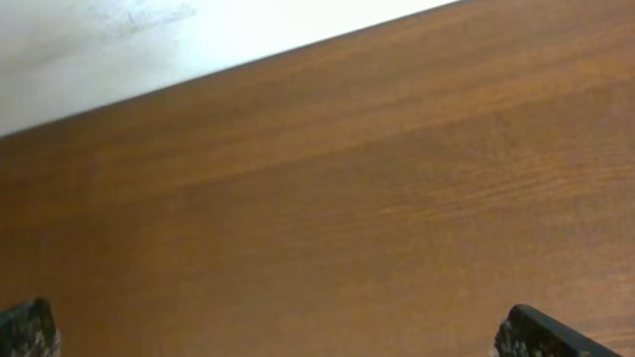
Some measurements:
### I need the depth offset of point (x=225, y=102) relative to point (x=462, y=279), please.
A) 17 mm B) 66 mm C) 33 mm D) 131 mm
D)

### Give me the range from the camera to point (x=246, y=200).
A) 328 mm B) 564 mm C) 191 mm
B)

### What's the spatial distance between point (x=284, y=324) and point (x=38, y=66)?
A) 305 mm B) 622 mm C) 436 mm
C)

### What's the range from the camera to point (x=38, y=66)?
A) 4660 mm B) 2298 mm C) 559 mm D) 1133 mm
C)

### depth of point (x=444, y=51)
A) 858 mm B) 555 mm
B)

